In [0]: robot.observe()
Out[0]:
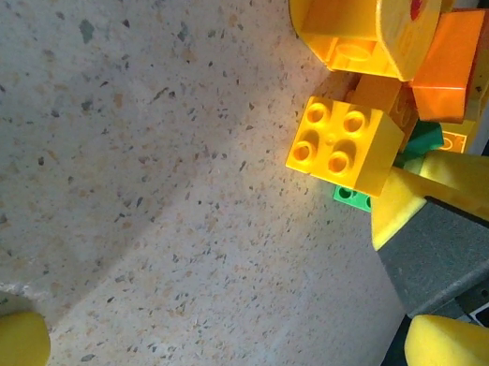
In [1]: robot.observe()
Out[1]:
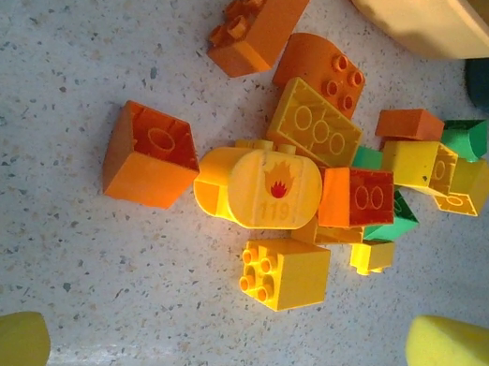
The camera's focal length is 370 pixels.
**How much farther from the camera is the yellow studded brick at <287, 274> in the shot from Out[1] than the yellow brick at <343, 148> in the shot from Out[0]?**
5.2 centimetres

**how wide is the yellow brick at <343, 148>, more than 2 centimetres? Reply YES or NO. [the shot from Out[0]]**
YES

